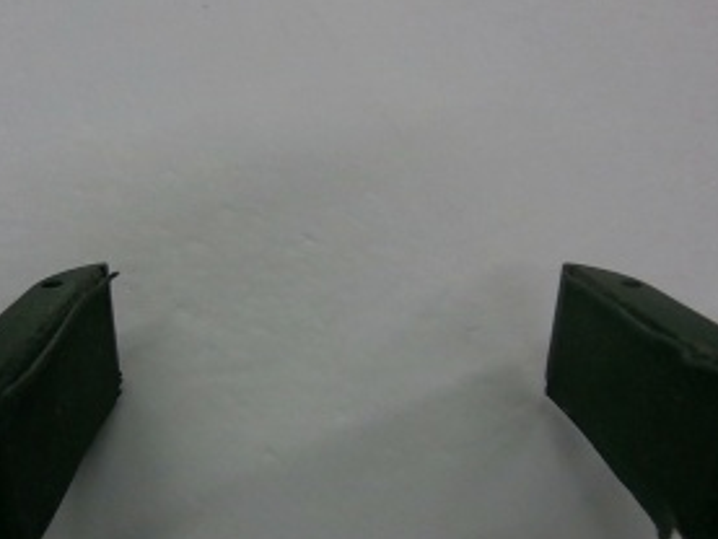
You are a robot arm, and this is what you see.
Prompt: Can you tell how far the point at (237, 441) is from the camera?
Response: 0.096 m.

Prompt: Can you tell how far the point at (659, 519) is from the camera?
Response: 0.077 m.

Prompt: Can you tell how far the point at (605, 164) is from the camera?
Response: 0.147 m.

